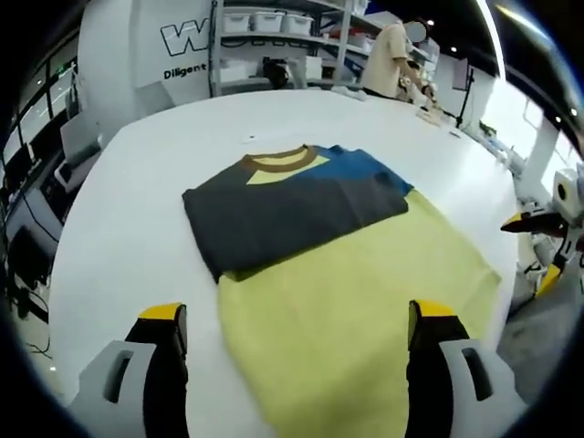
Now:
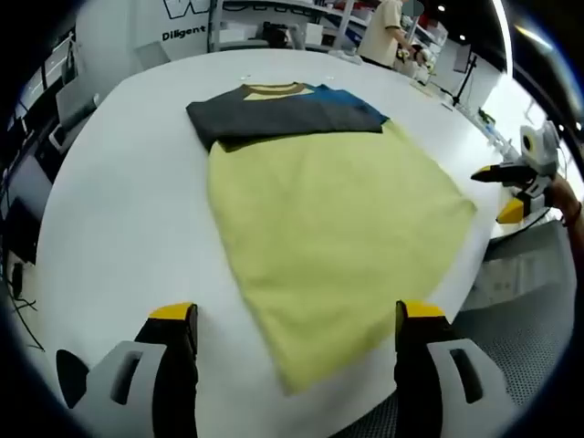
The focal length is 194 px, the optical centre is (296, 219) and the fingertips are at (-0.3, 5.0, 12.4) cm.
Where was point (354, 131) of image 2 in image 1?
[380, 221]
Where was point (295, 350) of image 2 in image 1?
out of view
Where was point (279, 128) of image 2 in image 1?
[296, 241]
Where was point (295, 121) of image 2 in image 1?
[313, 225]
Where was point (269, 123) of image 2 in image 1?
[283, 233]
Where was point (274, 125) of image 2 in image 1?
[289, 236]
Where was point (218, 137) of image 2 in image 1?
[225, 268]
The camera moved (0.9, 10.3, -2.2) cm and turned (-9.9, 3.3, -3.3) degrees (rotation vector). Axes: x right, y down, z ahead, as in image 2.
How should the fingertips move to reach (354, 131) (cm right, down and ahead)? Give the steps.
Match in image 1: (380, 221)
Lens distortion: too large to triangulate
Estimated depth ≈ 27.2 cm
Right of the camera ≈ 9.2 cm
Down from the camera ≈ -13.7 cm
From the fingertips = (right, down, depth) - fingertips = (9.2, -13.7, 27.2) - (-0.3, 5.0, 12.4) = (9.5, -18.7, 14.8) cm
Between the fingers? no
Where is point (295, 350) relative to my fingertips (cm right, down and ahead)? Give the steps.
Match in image 1: out of view, so can't triangulate
Estimated depth ≈ 10.9 cm
Right of the camera ≈ 0.0 cm
Down from the camera ≈ 8.9 cm
From the fingertips = (right, down, depth) - fingertips = (0.0, 8.9, 10.9) - (-0.3, 5.0, 12.4) = (0.3, 3.9, -1.5) cm
Between the fingers? no
